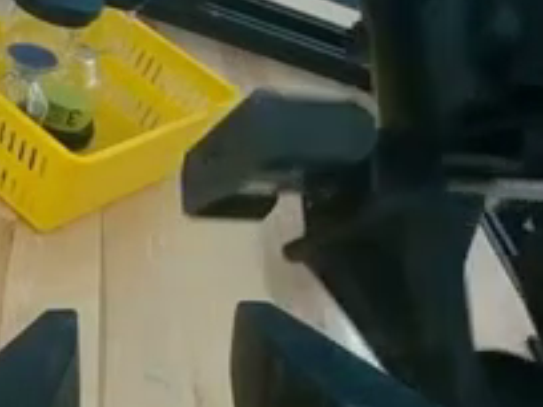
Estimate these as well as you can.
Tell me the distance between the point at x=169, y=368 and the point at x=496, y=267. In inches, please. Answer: 11.3 in
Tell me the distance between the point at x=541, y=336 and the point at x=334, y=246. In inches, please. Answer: 3.3 in
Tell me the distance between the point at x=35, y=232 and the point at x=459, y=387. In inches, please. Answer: 9.1 in
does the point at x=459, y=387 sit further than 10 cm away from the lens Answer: Yes
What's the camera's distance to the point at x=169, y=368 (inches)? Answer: 14.9 in
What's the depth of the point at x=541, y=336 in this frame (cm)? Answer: 29.6 cm
